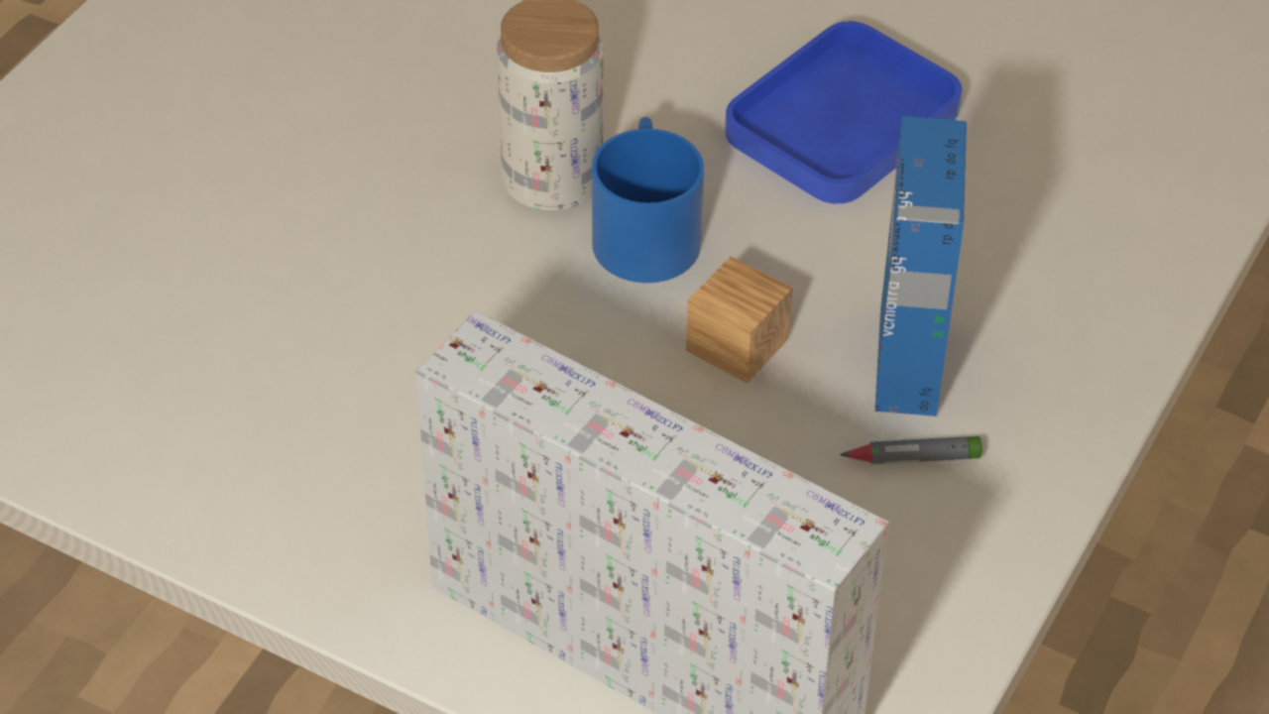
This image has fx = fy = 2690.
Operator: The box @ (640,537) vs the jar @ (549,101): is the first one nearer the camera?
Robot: yep
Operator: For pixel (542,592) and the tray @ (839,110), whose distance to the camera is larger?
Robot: tray @ (839,110)
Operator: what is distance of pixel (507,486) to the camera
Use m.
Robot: 1.60
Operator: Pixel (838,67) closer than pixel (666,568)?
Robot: nope
